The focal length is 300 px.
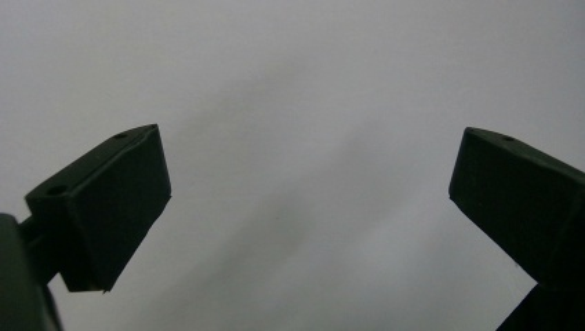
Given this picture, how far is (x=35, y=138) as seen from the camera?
17.1 cm

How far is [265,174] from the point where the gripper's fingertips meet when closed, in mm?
59

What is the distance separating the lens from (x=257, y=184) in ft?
0.526

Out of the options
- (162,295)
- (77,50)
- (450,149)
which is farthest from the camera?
(77,50)

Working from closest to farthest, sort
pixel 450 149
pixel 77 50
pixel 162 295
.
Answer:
pixel 162 295 < pixel 450 149 < pixel 77 50

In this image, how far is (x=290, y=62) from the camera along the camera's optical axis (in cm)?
19.0

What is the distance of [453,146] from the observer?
0.168 metres

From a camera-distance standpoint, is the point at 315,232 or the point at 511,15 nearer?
the point at 315,232

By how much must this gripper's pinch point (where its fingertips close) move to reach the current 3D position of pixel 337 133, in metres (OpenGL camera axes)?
(0.021, 0.014, -0.064)

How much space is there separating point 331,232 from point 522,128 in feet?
0.419

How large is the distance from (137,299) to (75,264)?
0.309 feet

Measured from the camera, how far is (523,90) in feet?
0.597

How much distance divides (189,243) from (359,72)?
140mm

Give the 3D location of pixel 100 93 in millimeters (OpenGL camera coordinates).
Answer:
(-118, 45, -182)

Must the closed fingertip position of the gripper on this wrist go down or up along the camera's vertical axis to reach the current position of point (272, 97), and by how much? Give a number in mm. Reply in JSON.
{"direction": "up", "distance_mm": 37}

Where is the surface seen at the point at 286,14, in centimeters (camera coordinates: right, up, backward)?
(-0.4, 10.4, -20.5)

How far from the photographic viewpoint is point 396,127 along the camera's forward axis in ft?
0.566

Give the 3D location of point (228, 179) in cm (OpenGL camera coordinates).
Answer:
(-3.5, -0.8, -16.1)

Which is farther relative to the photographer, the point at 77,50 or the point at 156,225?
the point at 77,50

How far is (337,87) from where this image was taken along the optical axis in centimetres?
18.3

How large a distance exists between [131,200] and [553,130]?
0.216 metres

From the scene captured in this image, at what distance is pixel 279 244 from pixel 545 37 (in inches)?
8.61

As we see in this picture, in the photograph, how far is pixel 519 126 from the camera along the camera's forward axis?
6.80 inches

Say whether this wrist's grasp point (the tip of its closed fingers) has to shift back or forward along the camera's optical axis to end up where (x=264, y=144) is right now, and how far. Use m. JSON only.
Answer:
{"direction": "forward", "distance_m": 0.061}

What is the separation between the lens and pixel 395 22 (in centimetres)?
20.2

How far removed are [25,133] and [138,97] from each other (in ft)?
0.216

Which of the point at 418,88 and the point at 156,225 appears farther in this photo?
the point at 418,88
